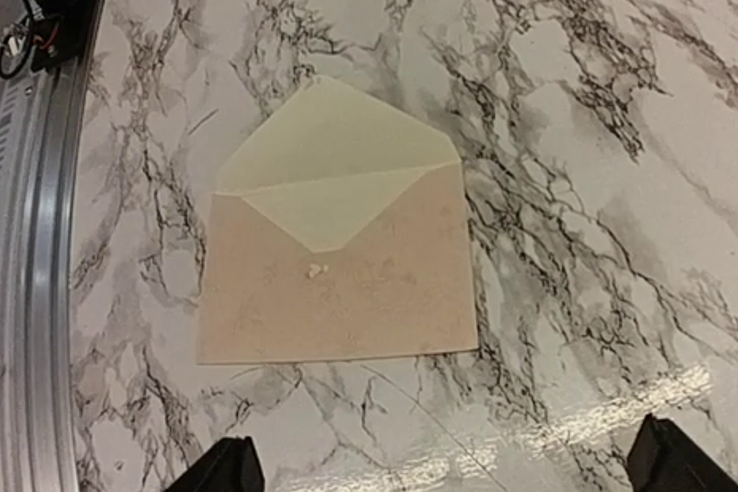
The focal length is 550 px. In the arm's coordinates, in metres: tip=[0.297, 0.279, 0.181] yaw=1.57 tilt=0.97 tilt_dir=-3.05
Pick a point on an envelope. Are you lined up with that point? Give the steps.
Envelope: at (337, 257)
Spot straight below the gripper: (475, 469)
Error right in the image ≈ -0.074 m
Error up in the image ≈ 0.116 m
Image right, in the arm's axes = (cos(yaw), sin(yaw)) = (cos(1.57), sin(1.57)) = (0.001, 1.000)
Image up, in the arm's axes = (-sin(yaw), cos(yaw)) = (-1.000, 0.001)
Move = error right × image right + error up × image up = -0.074 × (0.001, 1.000) + 0.116 × (-1.000, 0.001) = (-0.116, -0.074) m
Goal = tip + move = (0.297, 0.279) + (-0.116, -0.074) = (0.181, 0.205) m
Distance to move = √((-0.116)² + (-0.074)²) = 0.138 m
Lined up (within 0.02 m)? 0.138 ≥ 0.02, so no
